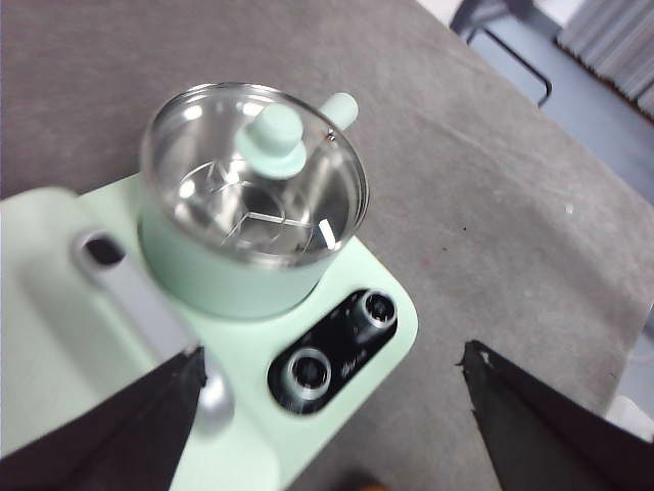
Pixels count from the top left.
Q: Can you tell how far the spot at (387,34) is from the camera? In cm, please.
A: The spot at (387,34) sits about 78.1 centimeters away.
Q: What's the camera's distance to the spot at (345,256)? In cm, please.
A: About 42.3 centimeters.
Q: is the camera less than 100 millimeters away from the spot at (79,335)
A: no
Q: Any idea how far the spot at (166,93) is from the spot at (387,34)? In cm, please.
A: Close to 41.9 centimeters.
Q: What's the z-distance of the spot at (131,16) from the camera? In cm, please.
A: Roughly 57.8 centimeters.
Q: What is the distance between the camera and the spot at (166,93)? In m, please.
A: Looks like 0.527 meters.
